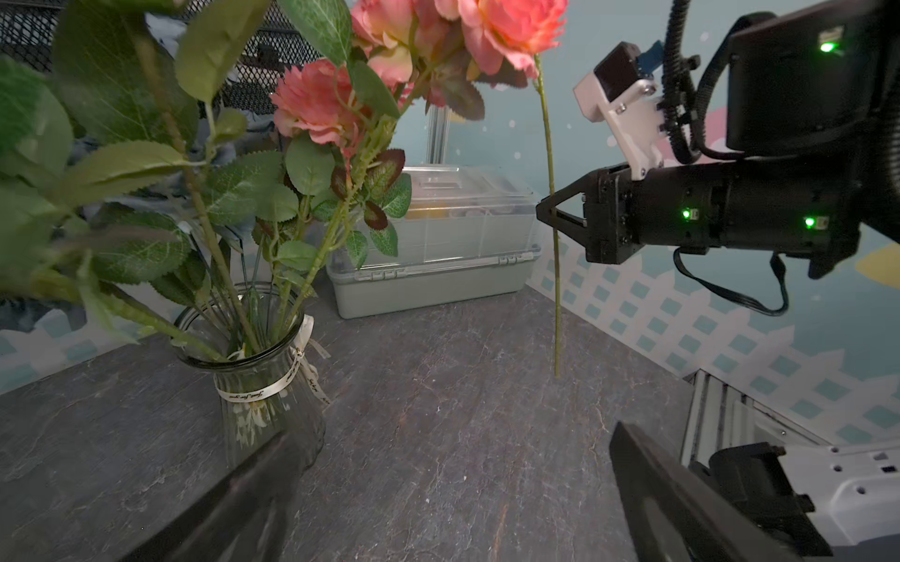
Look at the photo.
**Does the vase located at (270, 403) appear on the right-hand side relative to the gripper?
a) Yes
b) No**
b

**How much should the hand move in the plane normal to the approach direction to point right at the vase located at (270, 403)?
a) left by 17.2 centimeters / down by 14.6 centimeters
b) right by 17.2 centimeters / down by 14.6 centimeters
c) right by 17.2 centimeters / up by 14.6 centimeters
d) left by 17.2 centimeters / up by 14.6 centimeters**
a

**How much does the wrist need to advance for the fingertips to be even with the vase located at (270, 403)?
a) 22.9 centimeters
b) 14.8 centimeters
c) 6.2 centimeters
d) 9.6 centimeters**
b

